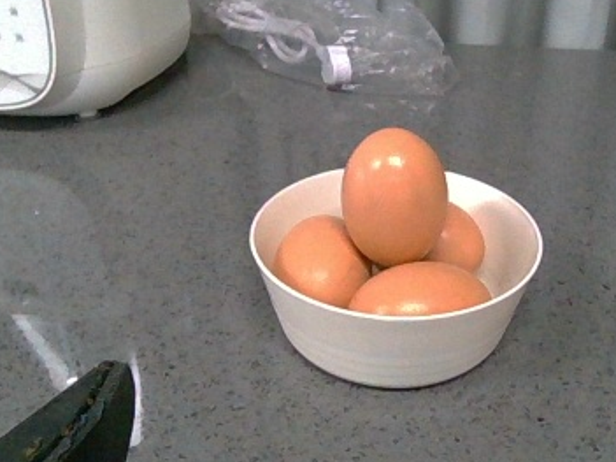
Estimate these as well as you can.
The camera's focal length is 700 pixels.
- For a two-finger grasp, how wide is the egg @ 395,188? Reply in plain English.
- For the egg @ 395,188, the width is 41 millimeters.
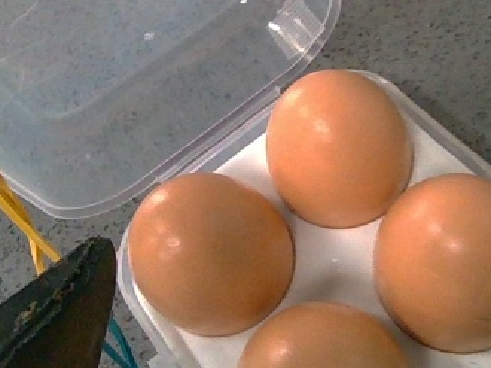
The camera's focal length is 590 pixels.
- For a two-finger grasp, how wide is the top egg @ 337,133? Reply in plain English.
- For the top egg @ 337,133, the width is 41 millimeters.
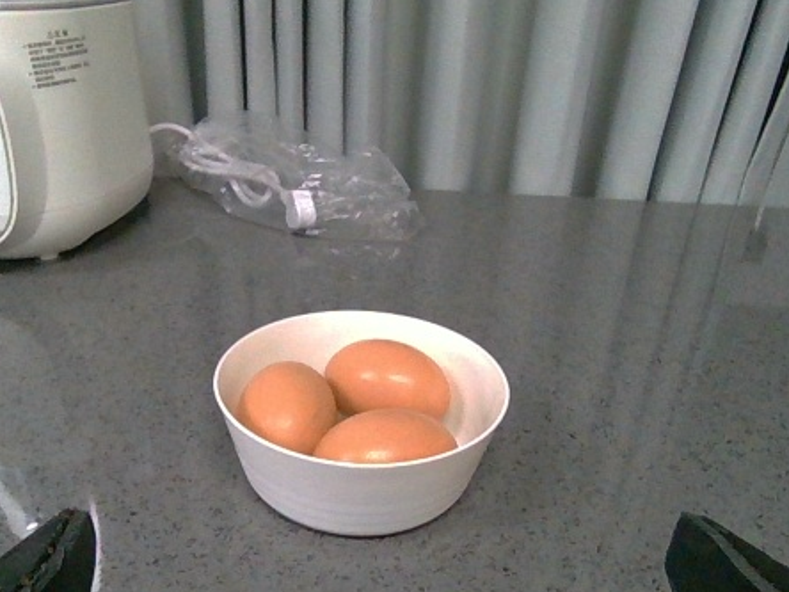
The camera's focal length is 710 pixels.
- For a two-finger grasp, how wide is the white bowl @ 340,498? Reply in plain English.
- For the white bowl @ 340,498, the width is 103 millimeters.
